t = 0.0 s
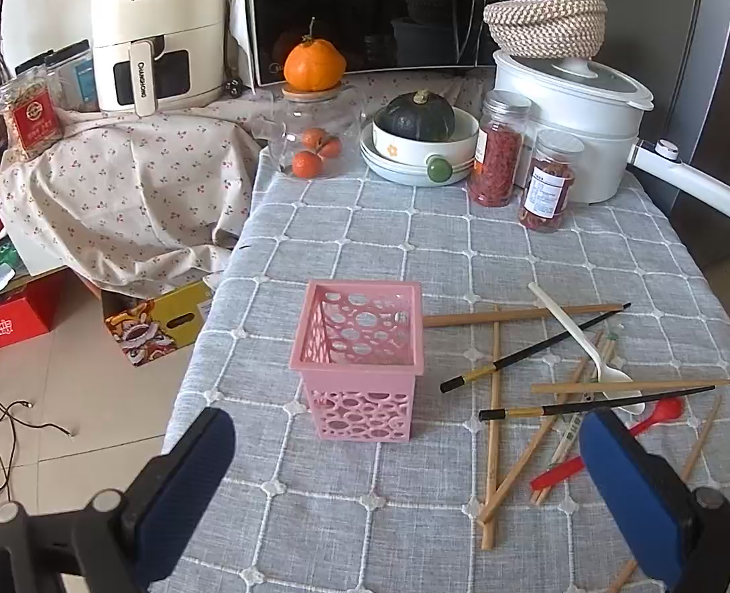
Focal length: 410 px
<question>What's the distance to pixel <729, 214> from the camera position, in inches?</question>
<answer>15.2 inches.</answer>
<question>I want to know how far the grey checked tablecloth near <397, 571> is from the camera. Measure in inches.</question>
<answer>About 8.9 inches.</answer>
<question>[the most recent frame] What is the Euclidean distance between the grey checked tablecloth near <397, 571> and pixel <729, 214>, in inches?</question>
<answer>I'd say 22.8 inches.</answer>
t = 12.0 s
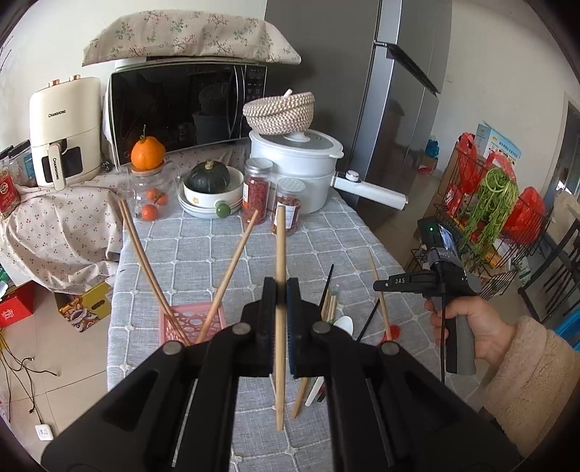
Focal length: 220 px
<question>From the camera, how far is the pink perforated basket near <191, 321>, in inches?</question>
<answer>Somewhere near 9.7 inches.</answer>
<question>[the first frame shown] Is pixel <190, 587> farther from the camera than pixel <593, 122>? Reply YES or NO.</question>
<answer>NO</answer>
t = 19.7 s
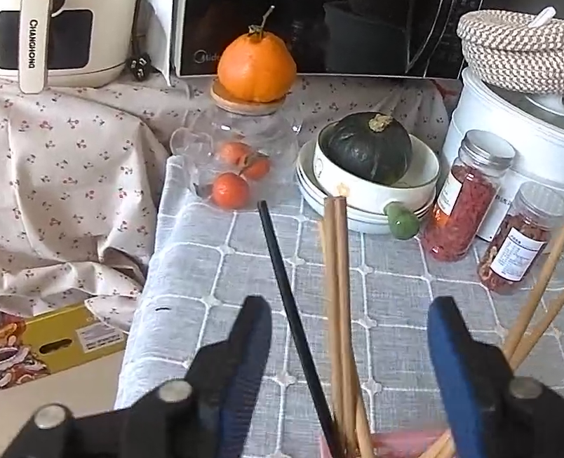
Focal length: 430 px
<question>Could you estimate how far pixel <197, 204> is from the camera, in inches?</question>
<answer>I'd estimate 19.4 inches.</answer>
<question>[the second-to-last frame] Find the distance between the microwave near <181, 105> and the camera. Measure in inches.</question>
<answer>I'd say 18.4 inches.</answer>
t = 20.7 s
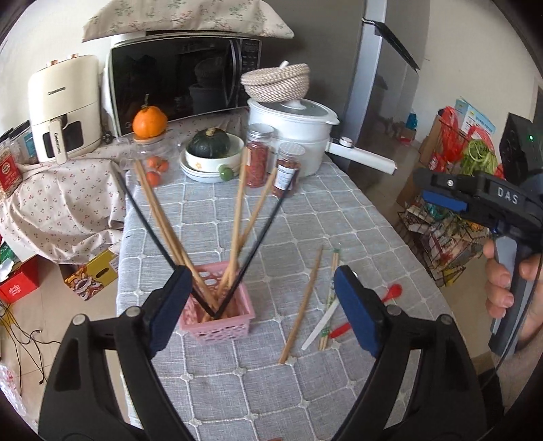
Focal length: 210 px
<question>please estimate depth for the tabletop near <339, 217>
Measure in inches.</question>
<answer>Its depth is about 18.1 inches.</answer>
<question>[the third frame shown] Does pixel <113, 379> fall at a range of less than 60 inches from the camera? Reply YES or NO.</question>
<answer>YES</answer>
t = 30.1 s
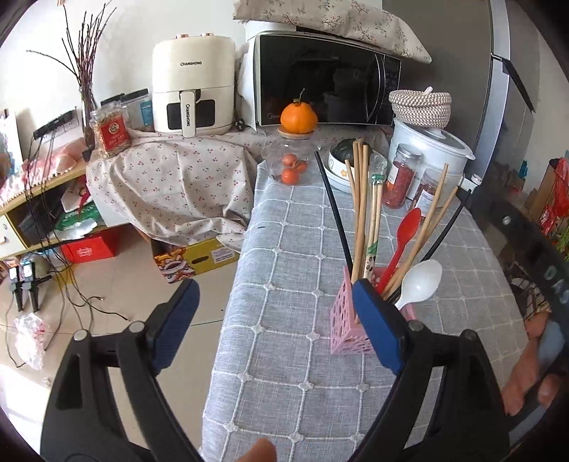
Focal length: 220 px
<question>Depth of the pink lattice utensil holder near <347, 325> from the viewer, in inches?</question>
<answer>The depth is 7.5 inches.</answer>
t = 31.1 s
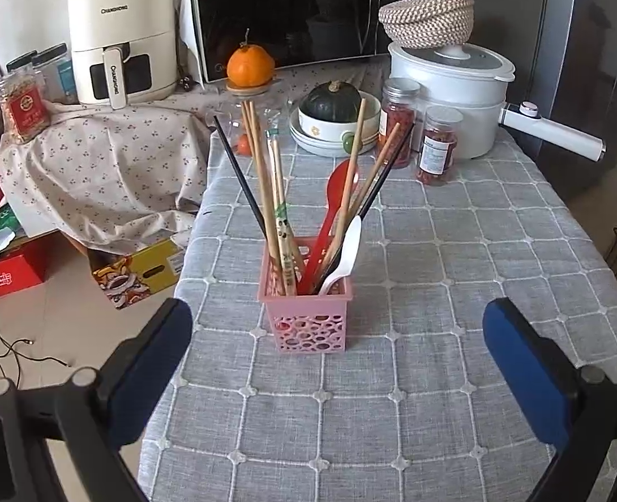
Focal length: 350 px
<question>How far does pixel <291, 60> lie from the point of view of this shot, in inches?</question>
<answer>It's about 24.4 inches away.</answer>
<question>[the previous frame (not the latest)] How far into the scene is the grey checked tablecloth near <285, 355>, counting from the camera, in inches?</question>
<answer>Depth: 9.3 inches.</answer>
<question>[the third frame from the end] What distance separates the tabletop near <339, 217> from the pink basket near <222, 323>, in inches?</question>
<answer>Roughly 14.4 inches in a straight line.</answer>
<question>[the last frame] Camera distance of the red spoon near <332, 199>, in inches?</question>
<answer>Roughly 12.6 inches from the viewpoint.</answer>
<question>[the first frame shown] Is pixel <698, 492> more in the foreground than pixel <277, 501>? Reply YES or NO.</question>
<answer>YES</answer>
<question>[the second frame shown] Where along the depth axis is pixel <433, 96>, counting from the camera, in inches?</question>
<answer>Looks like 31.0 inches.</answer>
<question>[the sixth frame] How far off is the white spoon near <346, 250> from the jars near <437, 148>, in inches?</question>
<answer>Somewhere around 11.5 inches.</answer>
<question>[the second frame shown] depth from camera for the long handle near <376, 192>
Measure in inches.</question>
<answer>Approximately 20.5 inches.</answer>
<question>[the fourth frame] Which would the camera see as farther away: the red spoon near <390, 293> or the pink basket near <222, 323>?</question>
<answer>The red spoon is deeper.</answer>
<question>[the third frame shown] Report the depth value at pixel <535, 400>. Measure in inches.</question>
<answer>Roughly 2.7 inches.</answer>
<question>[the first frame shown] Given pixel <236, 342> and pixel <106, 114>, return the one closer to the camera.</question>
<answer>Pixel <236, 342>, I think.</answer>
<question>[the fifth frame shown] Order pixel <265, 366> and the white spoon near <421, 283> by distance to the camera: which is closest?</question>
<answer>Going with the white spoon near <421, 283>.</answer>
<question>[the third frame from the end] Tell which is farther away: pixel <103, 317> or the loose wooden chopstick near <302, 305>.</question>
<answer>Pixel <103, 317> is further away.</answer>
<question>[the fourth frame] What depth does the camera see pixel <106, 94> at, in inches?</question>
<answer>Approximately 14.0 inches.</answer>
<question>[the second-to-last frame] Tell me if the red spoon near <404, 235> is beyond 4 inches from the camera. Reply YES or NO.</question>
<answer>YES</answer>
